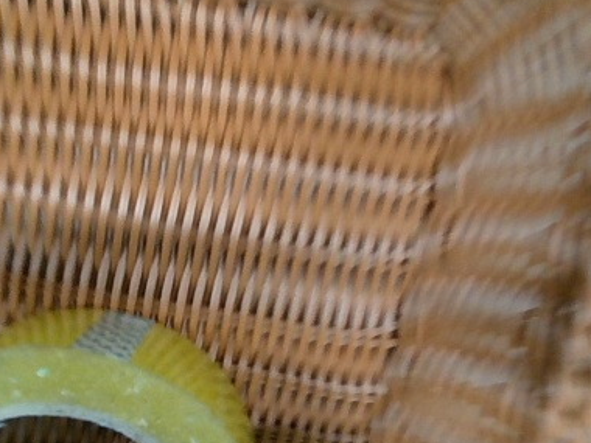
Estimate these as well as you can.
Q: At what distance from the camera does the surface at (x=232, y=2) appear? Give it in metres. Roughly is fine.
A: Approximately 0.18 m
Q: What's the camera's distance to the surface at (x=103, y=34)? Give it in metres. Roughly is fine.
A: Approximately 0.18 m
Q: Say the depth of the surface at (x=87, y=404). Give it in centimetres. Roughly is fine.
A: Approximately 14 cm
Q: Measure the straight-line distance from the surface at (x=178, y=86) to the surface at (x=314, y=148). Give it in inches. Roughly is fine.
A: Approximately 2 in
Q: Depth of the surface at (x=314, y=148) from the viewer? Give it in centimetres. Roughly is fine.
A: Approximately 19 cm
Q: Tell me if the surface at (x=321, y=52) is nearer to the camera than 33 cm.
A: Yep
